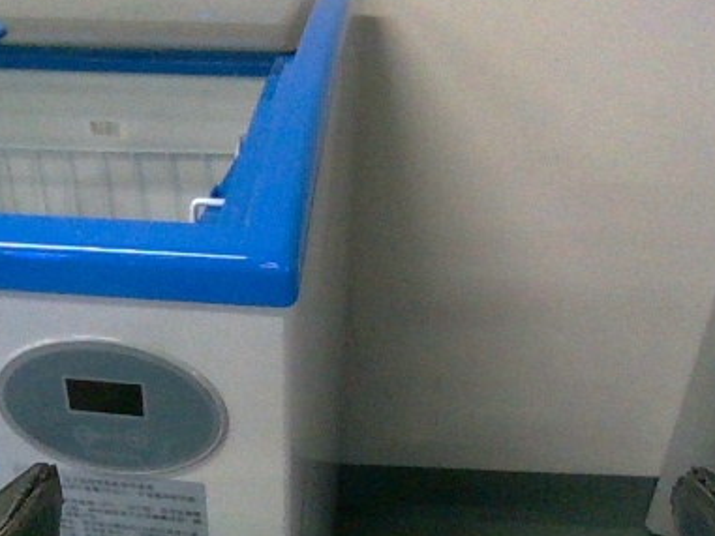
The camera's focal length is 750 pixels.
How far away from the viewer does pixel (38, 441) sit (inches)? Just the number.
14.6
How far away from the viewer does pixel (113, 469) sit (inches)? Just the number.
14.8
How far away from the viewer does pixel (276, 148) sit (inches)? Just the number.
15.5
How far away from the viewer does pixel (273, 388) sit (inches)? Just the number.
13.7
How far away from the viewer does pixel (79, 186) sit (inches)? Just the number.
35.0
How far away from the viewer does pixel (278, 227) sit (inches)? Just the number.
13.2
